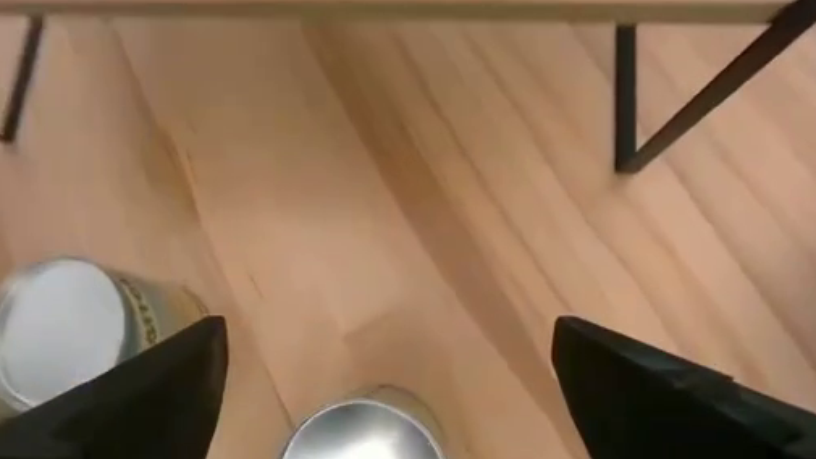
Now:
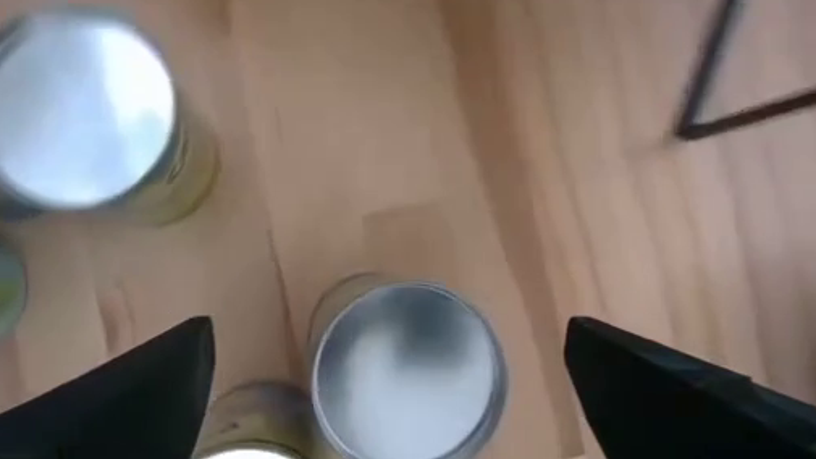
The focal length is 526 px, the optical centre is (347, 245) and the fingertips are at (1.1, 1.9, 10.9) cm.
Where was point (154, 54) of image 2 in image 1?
[99, 271]
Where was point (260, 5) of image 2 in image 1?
[219, 187]
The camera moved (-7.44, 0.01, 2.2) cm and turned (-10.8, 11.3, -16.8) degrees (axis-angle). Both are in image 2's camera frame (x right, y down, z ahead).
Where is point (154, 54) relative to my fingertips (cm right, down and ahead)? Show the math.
In image 1: (99, 271)
Lens distortion: small
Without the rotation = (99, 271) rotated by (10.8, -11.3, 16.8) degrees = (-30, 68)
Parallax in x = -30 - 154 = -184 px
Pixels from centre = -30 - 347 = -377 px
Depth = (focal length * move right - pixels from centre * move ahead) / parallax = (526 * (-7.44) - (-377) * 2.2) / (-184) = (-3913.44 - (-829.4)) / (-184) = -3084.04 / (-184) = 16.8 cm
Right of the camera = (x - centre x) * depth / focal length = (154 - 347) * 16.8 / 526 = -6.2 cm
Down from the camera = (y - centre y) * depth / focal length = (54 - 245) * 16.8 / 526 = -6.1 cm
Offset = (right, down, depth) - fingertips = (-6.2, -6.1, 16.8) - (1.1, 1.9, 10.9) = (-7.3, -8.0, 5.9) cm
If I closed now, would that point be between the fingertips? no
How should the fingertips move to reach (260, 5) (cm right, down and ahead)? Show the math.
In image 1: (219, 187)
Lens distortion: small
Without the rotation = (219, 187) rotated by (10.8, -11.3, 16.8) degrees = (135, 21)
Parallax in x = 135 - 260 = -125 px
Pixels from centre = 135 - 347 = -212 px
Depth = (focal length * move right - pixels from centre * move ahead) / parallax = (526 * (-7.44) - (-212) * 2.2) / (-125) = (-3913.44 - (-466.4)) / (-125) = -3447.04 / (-125) = 27.6 cm
Right of the camera = (x - centre x) * depth / focal length = (260 - 347) * 27.6 / 526 = -4.6 cm
Down from the camera = (y - centre y) * depth / focal length = (5 - 245) * 27.6 / 526 = -12.6 cm
Offset = (right, down, depth) - fingertips = (-4.6, -12.6, 27.6) - (1.1, 1.9, 10.9) = (-5.7, -14.5, 16.7) cm
If I closed now, would that point be between the fingertips? no
